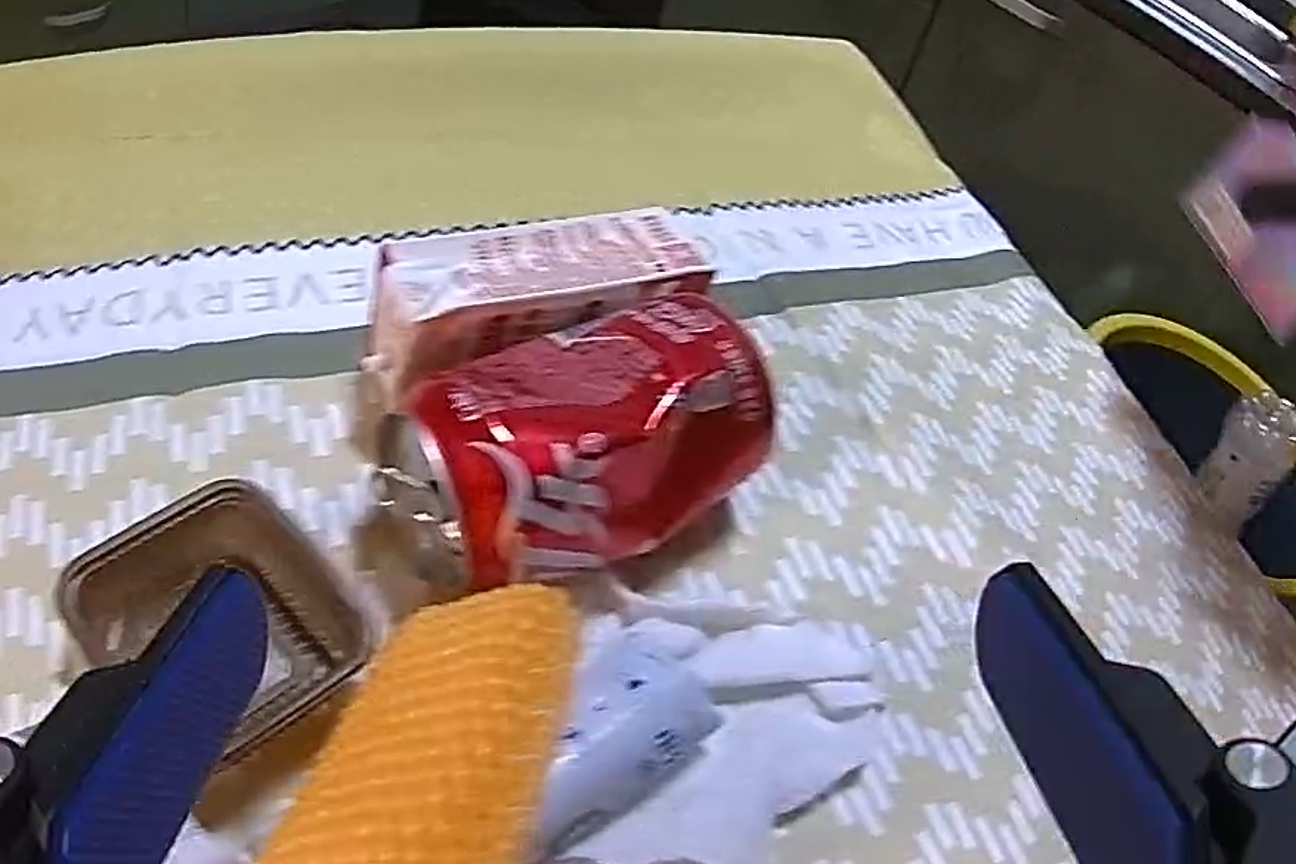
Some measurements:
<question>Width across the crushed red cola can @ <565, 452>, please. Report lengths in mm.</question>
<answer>71 mm</answer>
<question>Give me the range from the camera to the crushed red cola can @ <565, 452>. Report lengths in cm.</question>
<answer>The camera is 23.2 cm from the crushed red cola can @ <565, 452>.</answer>
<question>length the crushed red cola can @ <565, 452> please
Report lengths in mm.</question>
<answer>Roughly 118 mm.</answer>
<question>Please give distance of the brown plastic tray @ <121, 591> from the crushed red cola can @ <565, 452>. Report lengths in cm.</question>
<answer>My estimate is 12.8 cm.</answer>
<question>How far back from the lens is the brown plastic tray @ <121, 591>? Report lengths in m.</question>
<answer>About 0.213 m from the camera.</answer>
